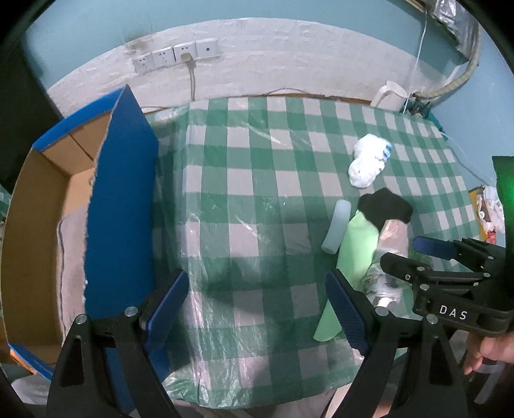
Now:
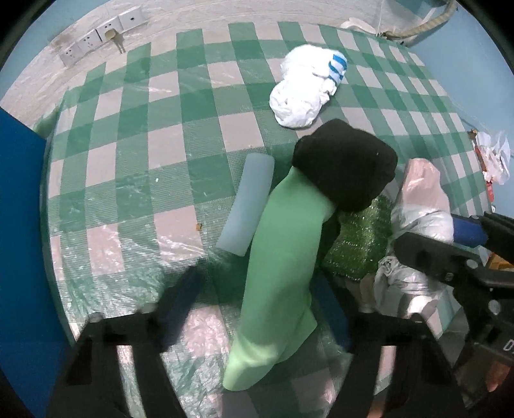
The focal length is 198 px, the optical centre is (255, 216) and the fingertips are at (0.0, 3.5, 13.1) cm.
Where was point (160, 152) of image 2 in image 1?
[284, 186]
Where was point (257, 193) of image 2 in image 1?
[343, 222]
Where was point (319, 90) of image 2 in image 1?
[376, 167]
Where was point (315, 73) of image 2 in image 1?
[376, 156]
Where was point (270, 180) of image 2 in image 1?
[349, 216]
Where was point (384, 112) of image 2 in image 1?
[408, 179]
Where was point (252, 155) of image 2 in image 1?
[341, 200]
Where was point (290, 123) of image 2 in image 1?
[357, 185]
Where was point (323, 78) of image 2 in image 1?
[379, 160]
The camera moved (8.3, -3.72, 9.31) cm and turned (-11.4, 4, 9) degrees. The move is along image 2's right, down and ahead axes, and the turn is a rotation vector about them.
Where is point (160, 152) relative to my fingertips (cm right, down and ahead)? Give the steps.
In image 1: (284, 186)
Lens distortion: too large to triangulate
Depth ≈ 13.3 cm
Right of the camera ≈ -7.3 cm
Down from the camera ≈ -4.9 cm
From the fingertips = (right, down, depth) - fingertips = (-7.3, -4.9, 13.3) - (0.0, 3.5, 13.1) = (-7.3, -8.4, 0.2) cm
Between the fingers? no
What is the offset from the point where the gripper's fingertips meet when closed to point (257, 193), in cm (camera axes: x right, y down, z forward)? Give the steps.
In image 1: (343, 222)
Lens distortion: too large to triangulate
Depth ≈ 12.7 cm
Right of the camera = (x - centre x) × depth / focal length = (257 - 255) × 12.7 / 198 = 0.1 cm
Down from the camera = (y - centre y) × depth / focal length = (193 - 216) × 12.7 / 198 = -1.5 cm
From the fingertips = (right, down, depth) - fingertips = (0.1, -1.5, 12.7) - (0.0, 3.5, 13.1) = (0.1, -5.0, -0.4) cm
Between the fingers? no
